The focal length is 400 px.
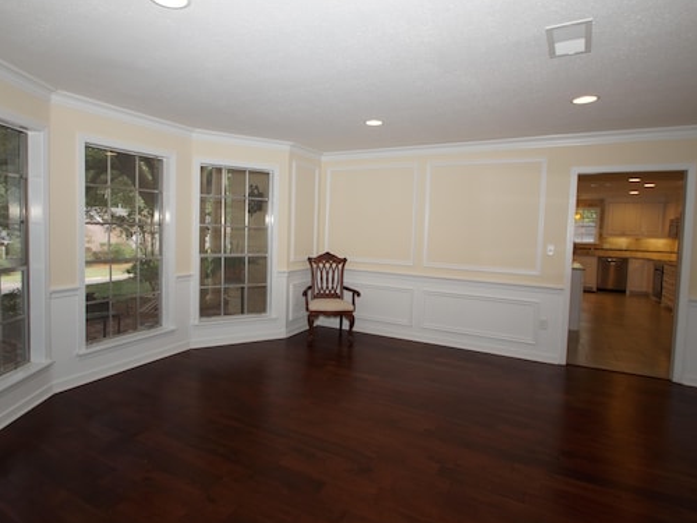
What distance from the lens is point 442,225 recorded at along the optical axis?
4.99 metres

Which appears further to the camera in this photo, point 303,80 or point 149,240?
point 149,240

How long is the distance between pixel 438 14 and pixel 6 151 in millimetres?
3046

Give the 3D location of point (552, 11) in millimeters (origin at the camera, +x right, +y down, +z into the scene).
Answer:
(942, -1161, 1910)

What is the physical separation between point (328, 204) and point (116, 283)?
2.88m

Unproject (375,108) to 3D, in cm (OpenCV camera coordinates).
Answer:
(22, -130, 339)

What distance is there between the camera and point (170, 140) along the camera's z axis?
4.01 metres

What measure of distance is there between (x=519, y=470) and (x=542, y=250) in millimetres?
2706

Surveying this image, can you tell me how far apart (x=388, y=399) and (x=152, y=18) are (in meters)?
3.08

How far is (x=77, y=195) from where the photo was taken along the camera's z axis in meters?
3.23

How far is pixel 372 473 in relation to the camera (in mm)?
2374

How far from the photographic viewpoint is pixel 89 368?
3452 millimetres

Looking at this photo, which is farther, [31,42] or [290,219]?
[290,219]

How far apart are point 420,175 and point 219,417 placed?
359 centimetres

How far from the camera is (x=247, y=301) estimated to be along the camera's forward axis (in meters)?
4.88

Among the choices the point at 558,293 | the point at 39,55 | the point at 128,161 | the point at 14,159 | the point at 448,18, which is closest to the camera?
the point at 448,18

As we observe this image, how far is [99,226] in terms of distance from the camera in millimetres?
3523

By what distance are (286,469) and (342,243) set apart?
3544 mm

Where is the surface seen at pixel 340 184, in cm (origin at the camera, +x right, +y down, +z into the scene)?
(-12, -106, 551)

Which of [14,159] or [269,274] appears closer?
[14,159]

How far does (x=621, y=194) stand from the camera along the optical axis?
9.52 metres

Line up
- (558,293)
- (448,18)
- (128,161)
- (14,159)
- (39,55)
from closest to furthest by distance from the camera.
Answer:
1. (448,18)
2. (39,55)
3. (14,159)
4. (128,161)
5. (558,293)

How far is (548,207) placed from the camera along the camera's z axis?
14.8ft
